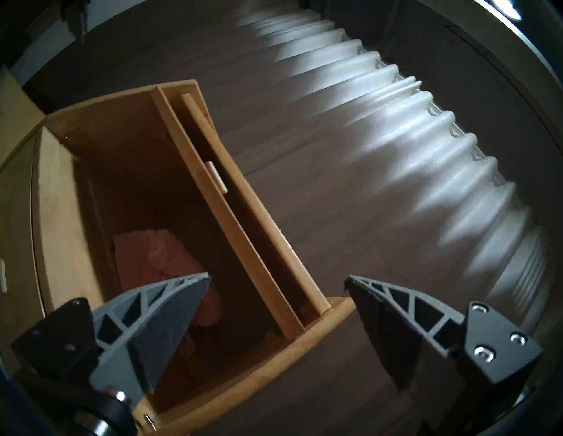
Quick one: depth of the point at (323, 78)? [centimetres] 164.0 cm
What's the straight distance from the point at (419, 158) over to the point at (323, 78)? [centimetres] 97.9 cm
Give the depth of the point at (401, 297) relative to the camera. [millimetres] 77 mm
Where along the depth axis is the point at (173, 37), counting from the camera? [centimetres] 184.4 cm
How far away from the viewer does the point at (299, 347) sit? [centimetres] 19.3 cm
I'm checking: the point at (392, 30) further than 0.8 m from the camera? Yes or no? Yes
